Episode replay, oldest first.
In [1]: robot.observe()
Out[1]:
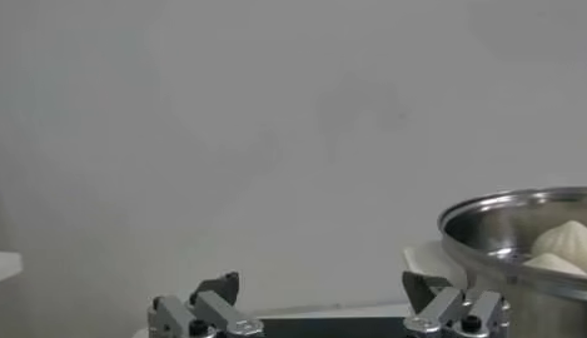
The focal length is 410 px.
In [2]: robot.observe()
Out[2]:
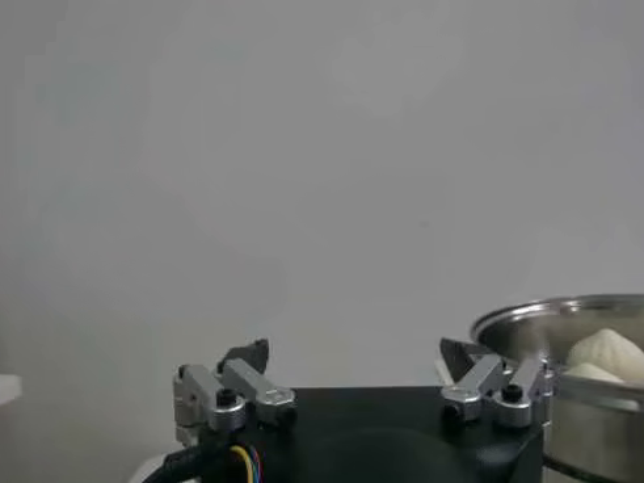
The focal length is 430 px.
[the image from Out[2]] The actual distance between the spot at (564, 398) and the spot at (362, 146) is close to 18.3 inches.
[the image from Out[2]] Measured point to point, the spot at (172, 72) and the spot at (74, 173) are 8.6 inches apart.
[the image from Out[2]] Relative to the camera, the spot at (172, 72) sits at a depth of 26.0 inches.
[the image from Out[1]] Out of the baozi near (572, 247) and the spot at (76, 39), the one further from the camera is the spot at (76, 39).
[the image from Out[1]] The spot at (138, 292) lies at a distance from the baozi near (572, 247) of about 26.0 inches.
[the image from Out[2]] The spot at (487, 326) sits 17.8 inches from the camera.
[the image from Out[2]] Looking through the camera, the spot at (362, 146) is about 26.2 inches away.
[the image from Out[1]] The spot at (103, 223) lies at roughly 27.9 inches from the camera.
